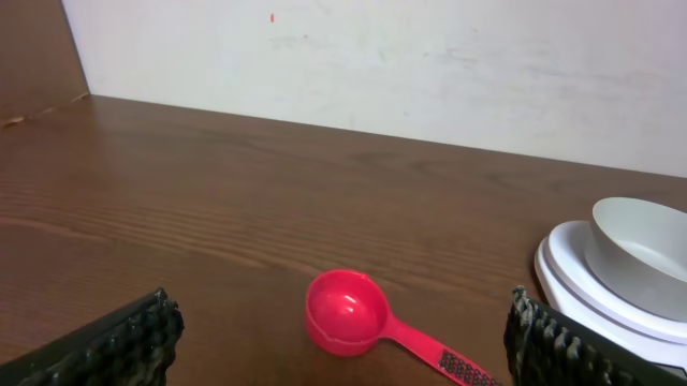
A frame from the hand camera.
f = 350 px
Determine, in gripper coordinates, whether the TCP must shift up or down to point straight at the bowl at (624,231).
Move the gripper down.
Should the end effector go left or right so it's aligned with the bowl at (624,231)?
The bowl at (624,231)? right.
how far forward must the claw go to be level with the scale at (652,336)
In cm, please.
Looks like 12.4 cm.
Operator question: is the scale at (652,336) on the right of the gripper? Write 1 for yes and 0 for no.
1
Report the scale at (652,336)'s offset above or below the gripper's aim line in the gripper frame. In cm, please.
Go 14.8 cm down.
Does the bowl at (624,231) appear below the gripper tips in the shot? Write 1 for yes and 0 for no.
0.
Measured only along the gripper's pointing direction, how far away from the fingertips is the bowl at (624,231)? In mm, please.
Something like 216 mm.
